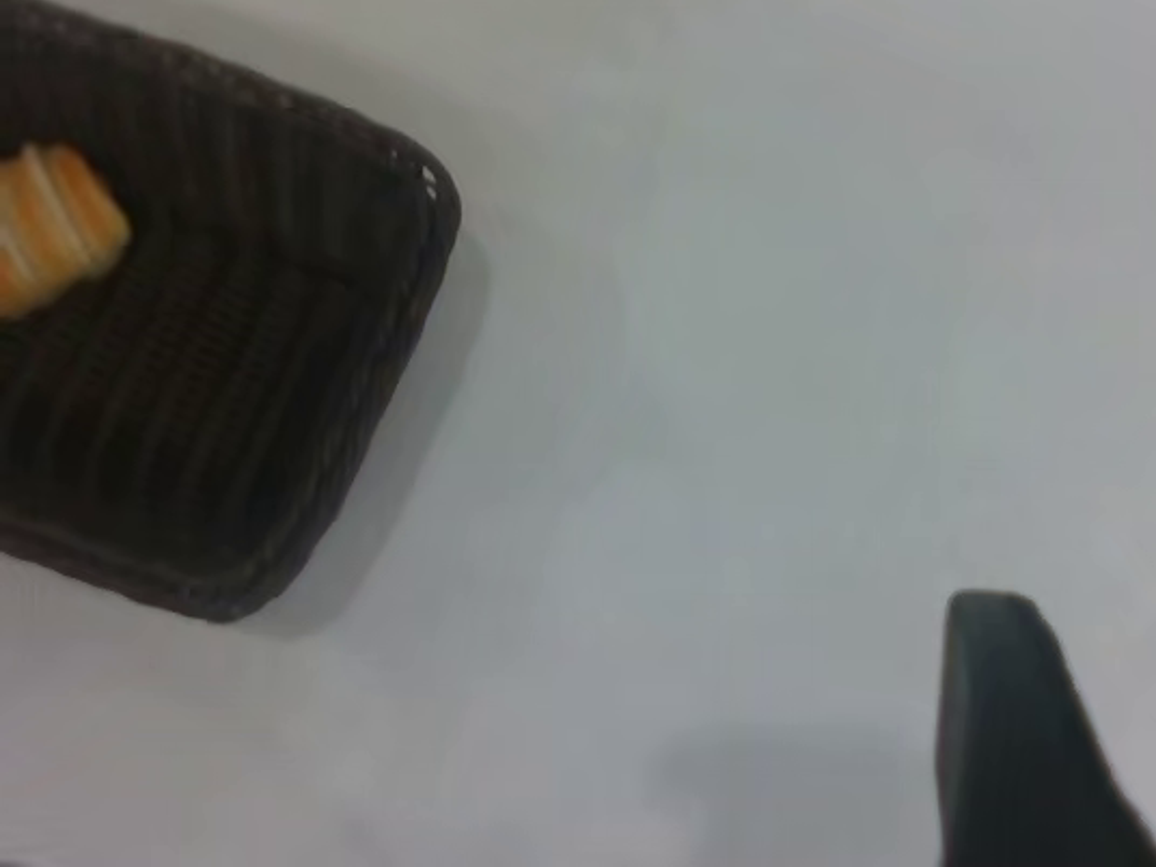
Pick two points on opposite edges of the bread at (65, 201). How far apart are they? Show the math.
True span ≈ 5.9 cm
Edges: (65, 147), (65, 290)
Apparent span = 290 - 147 = 143 px
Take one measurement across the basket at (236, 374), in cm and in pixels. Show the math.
True span ≈ 19.6 cm
Edges: (75, 576), (244, 68)
Apparent span = sqrt((244 - 75)^2 + (576 - 68)^2) = 535 px
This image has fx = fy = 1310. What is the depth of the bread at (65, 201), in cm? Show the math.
Distance from the camera = focal length * true span / apparent span = 1310 * 5.9 / 143 = 54.0 cm
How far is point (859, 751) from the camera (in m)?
0.55
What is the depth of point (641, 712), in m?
0.55
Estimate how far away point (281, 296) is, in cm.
57.2
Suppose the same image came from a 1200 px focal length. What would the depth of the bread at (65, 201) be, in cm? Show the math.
Distance from the camera = focal length * true span / apparent span = 1200 * 5.9 / 143 = 49.5 cm
